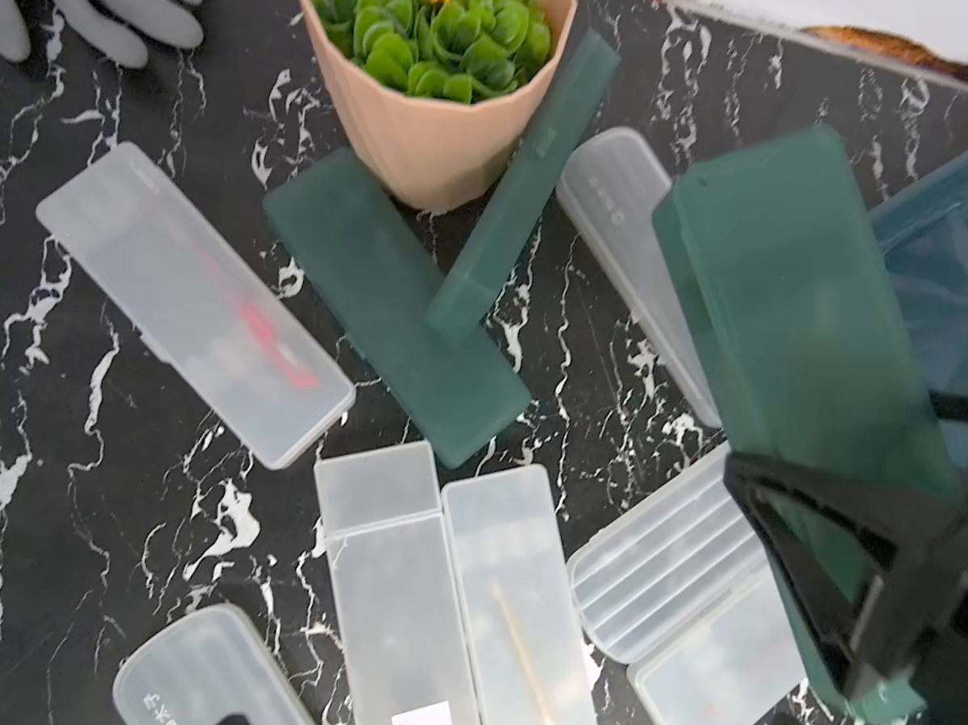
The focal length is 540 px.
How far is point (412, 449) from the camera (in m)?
0.33
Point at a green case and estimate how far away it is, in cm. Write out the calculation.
Location: (333, 217)
Endpoints: (299, 173), (491, 438)
Span in pixels = √((491 − 299)² + (438 − 173)²) = 327 px
True span ≈ 19.3 cm
Distance = focal length × true span ÷ span in pixels = 540 × 19.3 ÷ 327 = 31.9 cm
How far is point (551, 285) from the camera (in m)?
0.39
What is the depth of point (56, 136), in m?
0.34
